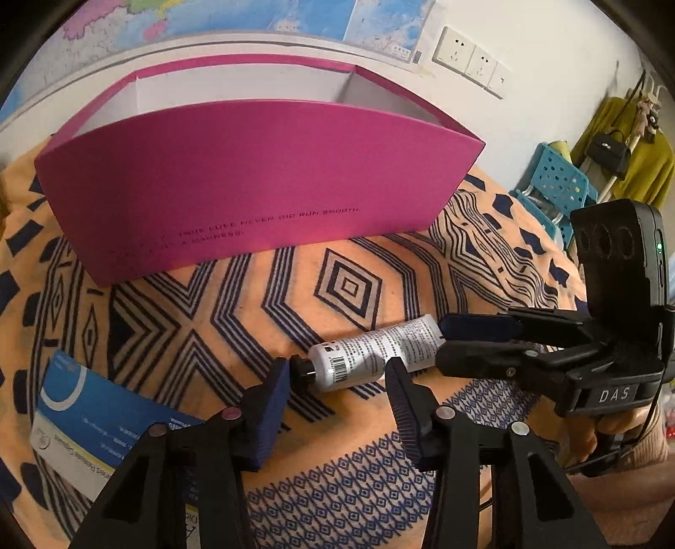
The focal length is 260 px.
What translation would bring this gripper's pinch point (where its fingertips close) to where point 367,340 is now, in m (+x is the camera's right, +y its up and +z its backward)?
(0.015, 0.012, -0.002)

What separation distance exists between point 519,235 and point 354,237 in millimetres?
277

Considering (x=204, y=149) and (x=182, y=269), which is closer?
(x=204, y=149)

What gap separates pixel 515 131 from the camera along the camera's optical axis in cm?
49.4

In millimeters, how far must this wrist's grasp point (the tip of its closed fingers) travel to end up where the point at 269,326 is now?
45

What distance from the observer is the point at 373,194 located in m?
0.169

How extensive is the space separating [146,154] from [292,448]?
0.154 metres

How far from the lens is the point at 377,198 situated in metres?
0.174

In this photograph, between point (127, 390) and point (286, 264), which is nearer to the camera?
point (127, 390)

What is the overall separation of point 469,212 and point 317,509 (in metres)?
0.340

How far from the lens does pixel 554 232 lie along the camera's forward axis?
62.0cm

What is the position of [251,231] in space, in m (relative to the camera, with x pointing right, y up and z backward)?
(-0.055, 0.041, -0.155)

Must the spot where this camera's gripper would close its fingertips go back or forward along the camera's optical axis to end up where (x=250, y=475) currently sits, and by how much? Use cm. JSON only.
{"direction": "back", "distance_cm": 3.4}

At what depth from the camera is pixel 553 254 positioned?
296mm

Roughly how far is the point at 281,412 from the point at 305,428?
0.101 feet

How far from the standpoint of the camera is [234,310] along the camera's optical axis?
144 millimetres

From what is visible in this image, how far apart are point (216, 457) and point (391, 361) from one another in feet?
0.271

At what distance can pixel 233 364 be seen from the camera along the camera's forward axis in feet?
0.413

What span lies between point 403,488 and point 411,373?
69 mm

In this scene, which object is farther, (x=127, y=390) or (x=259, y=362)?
(x=259, y=362)

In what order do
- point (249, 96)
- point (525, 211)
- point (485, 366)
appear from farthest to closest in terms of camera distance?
point (525, 211)
point (249, 96)
point (485, 366)

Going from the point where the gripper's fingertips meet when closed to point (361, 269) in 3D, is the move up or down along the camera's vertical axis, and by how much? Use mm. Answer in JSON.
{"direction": "up", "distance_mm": 54}

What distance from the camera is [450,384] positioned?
14.9 cm

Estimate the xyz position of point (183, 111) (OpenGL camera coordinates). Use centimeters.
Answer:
(-6.4, 7.7, -7.3)

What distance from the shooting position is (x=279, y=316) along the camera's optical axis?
14.9cm

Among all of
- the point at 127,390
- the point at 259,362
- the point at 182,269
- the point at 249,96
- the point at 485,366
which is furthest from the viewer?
the point at 249,96

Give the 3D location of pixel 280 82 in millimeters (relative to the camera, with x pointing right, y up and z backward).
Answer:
(-74, 275, -244)
